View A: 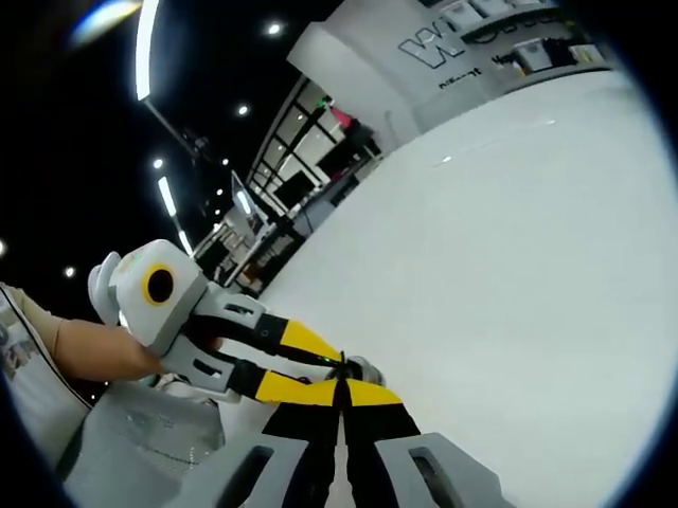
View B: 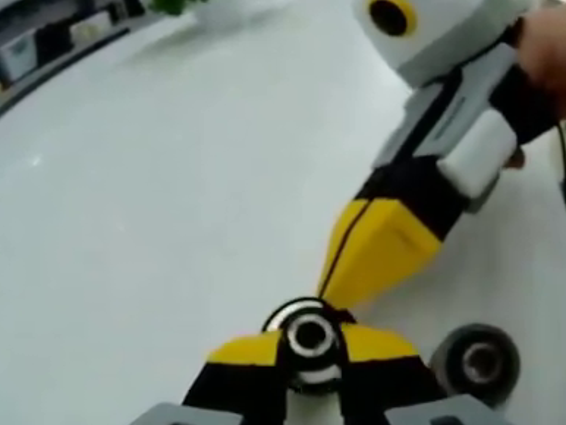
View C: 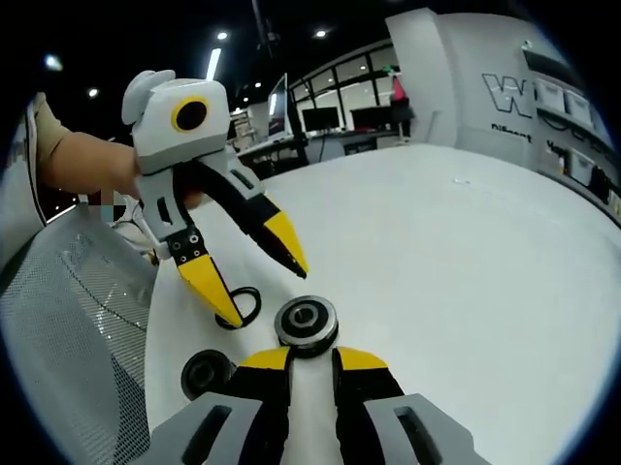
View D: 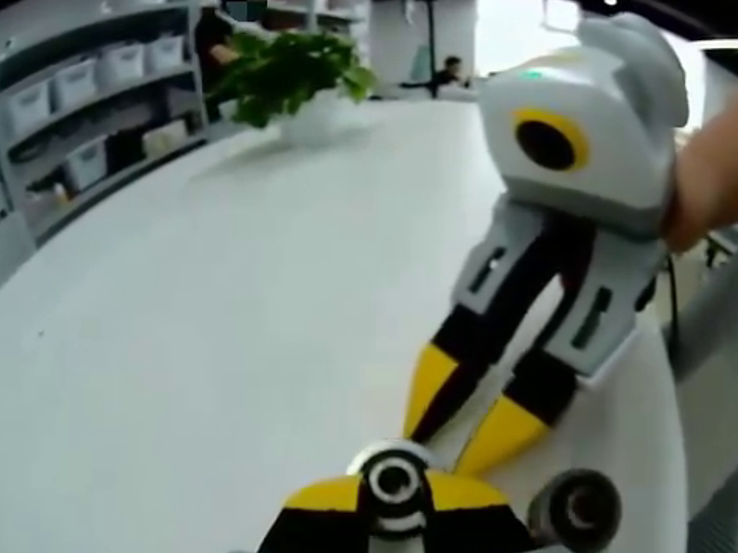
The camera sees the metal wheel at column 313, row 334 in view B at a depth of twelve centimetres.
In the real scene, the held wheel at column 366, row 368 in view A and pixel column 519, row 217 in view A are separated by eighteen centimetres, point to point.
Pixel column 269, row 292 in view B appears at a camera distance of sixteen centimetres.
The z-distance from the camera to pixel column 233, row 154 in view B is twenty-six centimetres.
